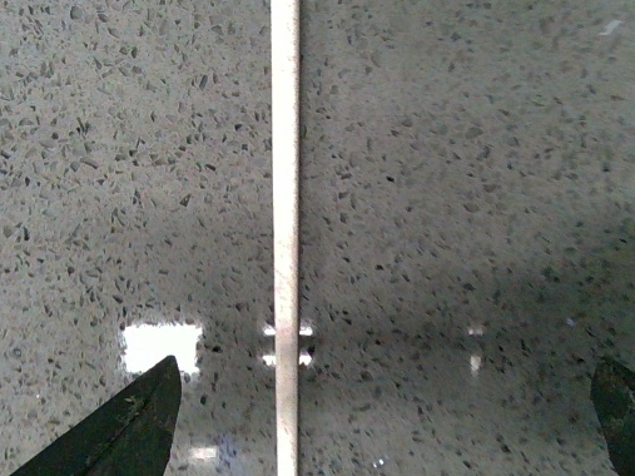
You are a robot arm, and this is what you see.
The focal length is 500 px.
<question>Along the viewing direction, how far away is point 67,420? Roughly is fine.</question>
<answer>Around 6 in.</answer>
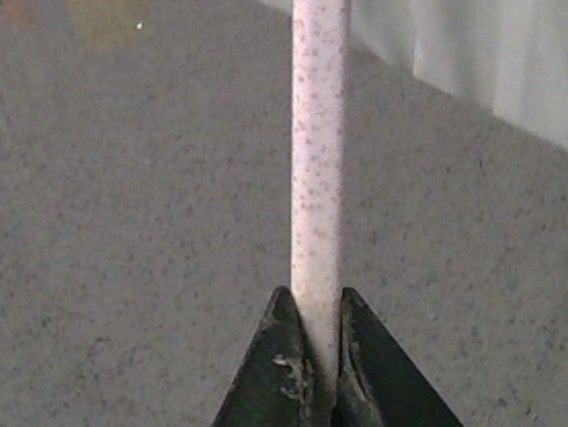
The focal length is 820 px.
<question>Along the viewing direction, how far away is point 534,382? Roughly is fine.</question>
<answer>Around 15 in.</answer>
